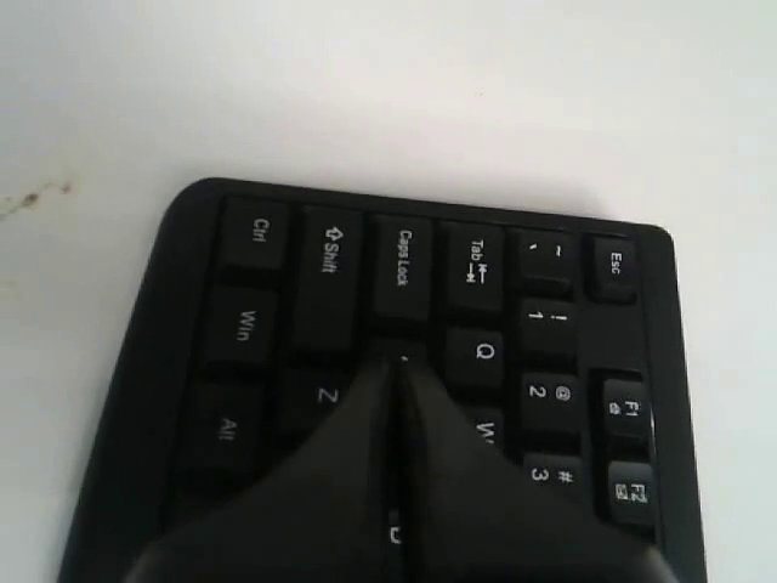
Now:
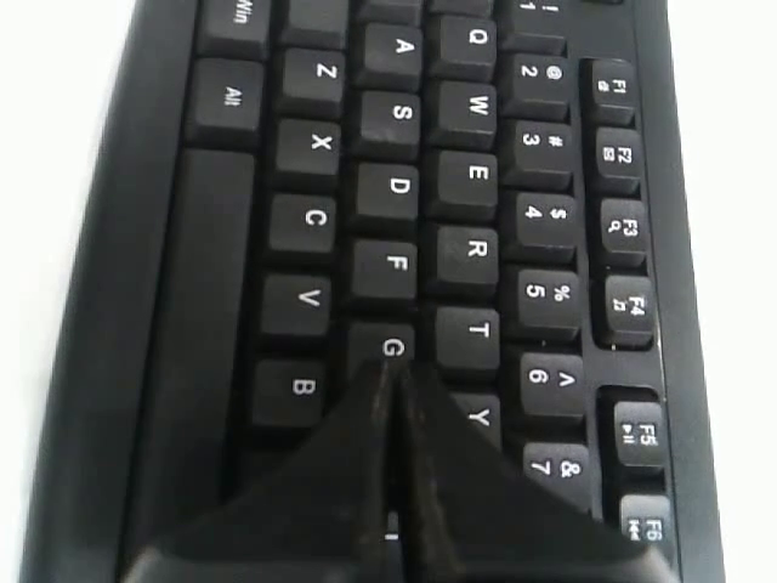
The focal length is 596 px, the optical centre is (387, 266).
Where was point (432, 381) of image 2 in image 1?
on the gripper
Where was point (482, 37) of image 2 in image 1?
[489, 350]
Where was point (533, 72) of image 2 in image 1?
[542, 392]
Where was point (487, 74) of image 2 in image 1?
[494, 393]
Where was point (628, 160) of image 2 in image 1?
[643, 498]
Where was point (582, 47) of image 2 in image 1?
[592, 358]
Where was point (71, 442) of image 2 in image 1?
out of view
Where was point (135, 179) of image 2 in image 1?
[118, 523]
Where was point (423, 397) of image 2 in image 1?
on the gripper
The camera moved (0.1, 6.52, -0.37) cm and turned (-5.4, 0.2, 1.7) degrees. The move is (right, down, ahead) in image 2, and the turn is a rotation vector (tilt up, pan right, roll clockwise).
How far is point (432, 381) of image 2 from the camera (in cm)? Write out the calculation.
In image 1: it moves with the camera, so can't triangulate
Depth by eye ~ 10.4 cm
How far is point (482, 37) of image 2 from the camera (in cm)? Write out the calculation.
In image 1: (489, 350)
Lens distortion: small
Without the rotation = (489, 350) rotated by (5.4, -0.2, -1.7) degrees = (488, 290)
Disparity in y = 290 - 37 = 253 px
Pixels from centre = 290 - 266 = 24 px
Depth = (focal length * move down - pixels from centre * move ahead) / disparity = (596 * 6.52 - 24 * (-0.37)) / 253 = (3885.92 - (-8.88)) / 253 = 3894.8 / 253 = 15.4 cm
